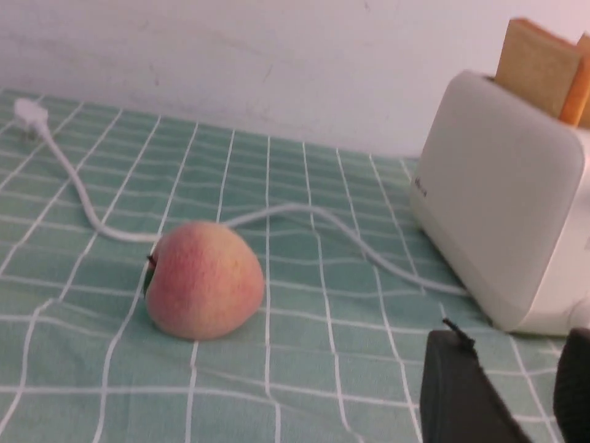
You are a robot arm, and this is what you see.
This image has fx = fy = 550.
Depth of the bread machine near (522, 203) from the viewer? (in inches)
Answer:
16.6
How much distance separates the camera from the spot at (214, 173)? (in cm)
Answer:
60.3
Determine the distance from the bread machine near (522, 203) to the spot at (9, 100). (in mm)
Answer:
578
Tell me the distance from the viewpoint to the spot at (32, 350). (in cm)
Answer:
30.4
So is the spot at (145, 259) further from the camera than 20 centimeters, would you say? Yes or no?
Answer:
yes
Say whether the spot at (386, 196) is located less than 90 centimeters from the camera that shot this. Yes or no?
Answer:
yes
